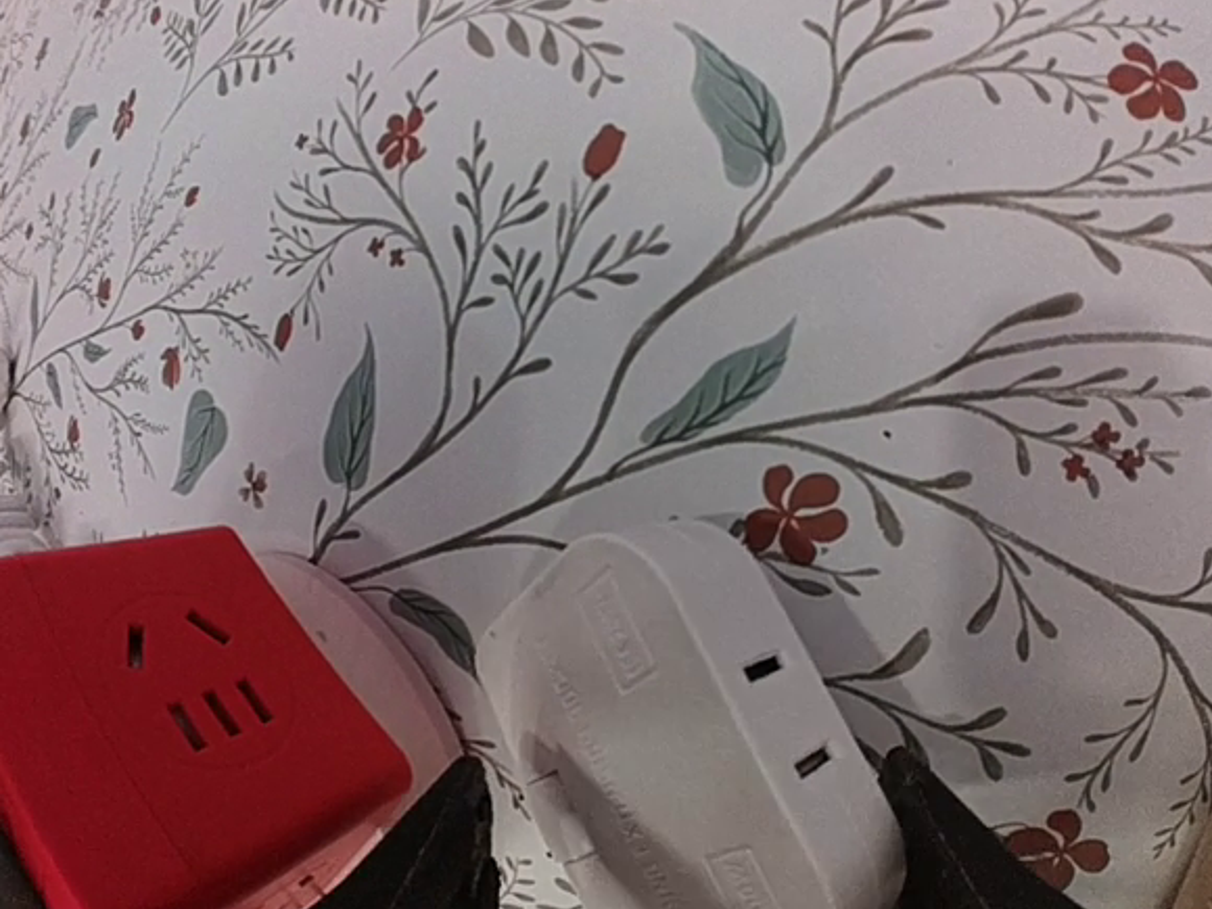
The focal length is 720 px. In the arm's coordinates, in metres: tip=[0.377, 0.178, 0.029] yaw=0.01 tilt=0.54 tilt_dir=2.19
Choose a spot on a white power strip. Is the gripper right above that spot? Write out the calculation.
White power strip: at (694, 772)
Going straight down, the gripper lands at: (680, 791)
Offset right in the picture ≈ 0.005 m
Offset up in the picture ≈ 0.009 m
Picture right, in the arm's axes = (cos(yaw), sin(yaw)) = (cos(0.01), sin(0.01)) = (1.000, 0.010)
Picture up, in the arm's axes = (-sin(yaw), cos(yaw)) = (-0.010, 1.000)
Move = offset right × picture right + offset up × picture up = 0.005 × (1.000, 0.010) + 0.009 × (-0.010, 1.000) = (0.005, 0.009) m
Target = tip + move = (0.377, 0.178) + (0.005, 0.009) = (0.382, 0.187) m
Length of the move = √(0.005² + 0.009²) = 0.010 m
Lined up (within 0.02 m)? 0.010 < 0.02, so yes
